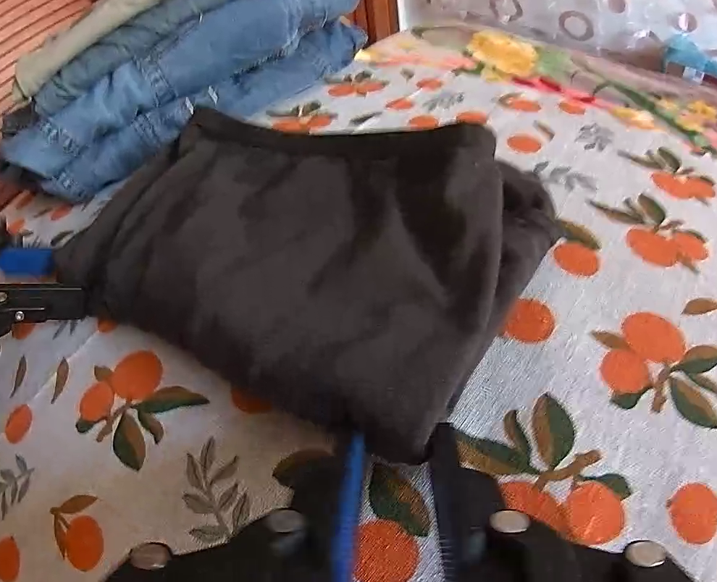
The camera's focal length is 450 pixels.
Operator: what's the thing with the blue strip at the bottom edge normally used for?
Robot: gripping and holding things
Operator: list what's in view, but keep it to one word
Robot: clothes
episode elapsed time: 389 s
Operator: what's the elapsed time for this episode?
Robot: The elapsed time is 389 s.
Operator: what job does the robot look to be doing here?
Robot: folding clothes
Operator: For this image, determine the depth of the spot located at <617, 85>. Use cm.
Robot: 88.4 cm
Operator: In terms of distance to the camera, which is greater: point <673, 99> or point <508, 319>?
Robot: point <673, 99>
